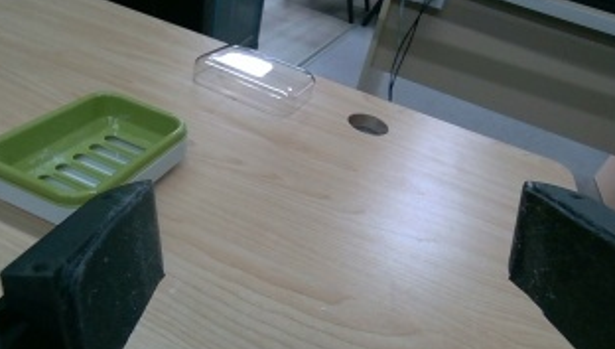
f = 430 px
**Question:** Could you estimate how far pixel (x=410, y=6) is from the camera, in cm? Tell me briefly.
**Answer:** The distance between the lens and pixel (x=410, y=6) is 140.6 cm.

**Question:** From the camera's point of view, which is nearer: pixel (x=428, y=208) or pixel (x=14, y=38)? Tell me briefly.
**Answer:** Between pixel (x=428, y=208) and pixel (x=14, y=38), the lens is nearest to pixel (x=428, y=208).

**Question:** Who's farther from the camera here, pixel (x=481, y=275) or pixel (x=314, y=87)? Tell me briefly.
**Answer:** Ranking pixel (x=481, y=275) and pixel (x=314, y=87) by depth, the farther comes out as pixel (x=314, y=87).

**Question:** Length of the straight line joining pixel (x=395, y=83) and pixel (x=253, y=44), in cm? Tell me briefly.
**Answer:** A string stretched from pixel (x=395, y=83) to pixel (x=253, y=44) would measure 87.5 cm.

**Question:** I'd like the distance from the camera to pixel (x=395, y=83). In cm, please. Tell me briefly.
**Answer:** Looking through the camera, pixel (x=395, y=83) is about 167.0 cm away.

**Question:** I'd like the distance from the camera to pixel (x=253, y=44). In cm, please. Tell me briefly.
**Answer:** In camera coordinates, pixel (x=253, y=44) has a depth of 220.9 cm.

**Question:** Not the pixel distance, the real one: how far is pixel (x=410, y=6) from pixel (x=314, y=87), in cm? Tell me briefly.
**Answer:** Between pixel (x=410, y=6) and pixel (x=314, y=87), the distance is 100.4 cm.

